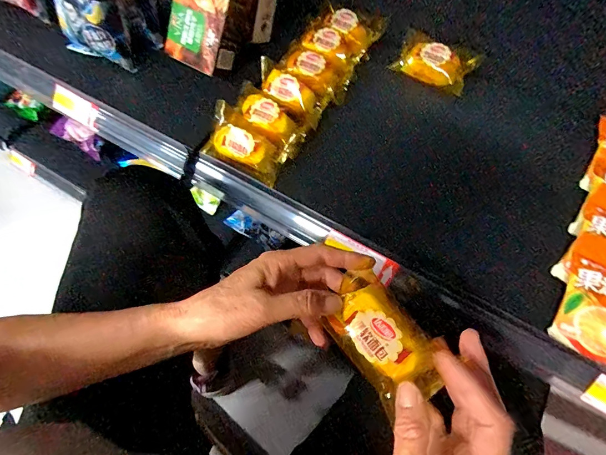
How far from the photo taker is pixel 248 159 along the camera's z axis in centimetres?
41.0

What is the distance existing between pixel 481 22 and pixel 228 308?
509mm

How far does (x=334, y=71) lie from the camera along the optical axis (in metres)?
0.471

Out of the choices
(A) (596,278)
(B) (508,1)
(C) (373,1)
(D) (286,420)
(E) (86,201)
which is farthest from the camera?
(E) (86,201)

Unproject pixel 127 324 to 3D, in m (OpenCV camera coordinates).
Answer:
(-0.146, 0.081, 0.272)

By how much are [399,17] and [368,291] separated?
0.439 m

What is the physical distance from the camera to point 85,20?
0.443m

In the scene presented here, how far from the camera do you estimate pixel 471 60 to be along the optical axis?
19.06 inches

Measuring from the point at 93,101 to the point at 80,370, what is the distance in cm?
39.2

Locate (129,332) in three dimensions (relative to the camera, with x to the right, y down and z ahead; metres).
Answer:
(-0.143, 0.086, 0.270)

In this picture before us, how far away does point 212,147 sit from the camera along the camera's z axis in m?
0.426

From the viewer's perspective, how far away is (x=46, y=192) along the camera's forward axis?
3.471 ft

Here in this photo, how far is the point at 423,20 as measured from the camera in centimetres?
48.1

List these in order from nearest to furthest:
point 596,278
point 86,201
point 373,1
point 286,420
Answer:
point 596,278 < point 373,1 < point 286,420 < point 86,201

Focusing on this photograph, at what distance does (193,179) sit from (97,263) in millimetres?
586

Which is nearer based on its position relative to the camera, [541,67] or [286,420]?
[541,67]

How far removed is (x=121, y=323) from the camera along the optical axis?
0.274m

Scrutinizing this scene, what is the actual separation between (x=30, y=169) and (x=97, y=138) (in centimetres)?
22.1

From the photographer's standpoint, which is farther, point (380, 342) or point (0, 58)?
point (0, 58)

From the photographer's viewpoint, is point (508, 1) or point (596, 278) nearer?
point (596, 278)

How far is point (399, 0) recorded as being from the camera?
1.578ft

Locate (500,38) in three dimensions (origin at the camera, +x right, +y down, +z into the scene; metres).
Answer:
(0.282, -0.270, 0.468)

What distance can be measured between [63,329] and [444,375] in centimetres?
30.9
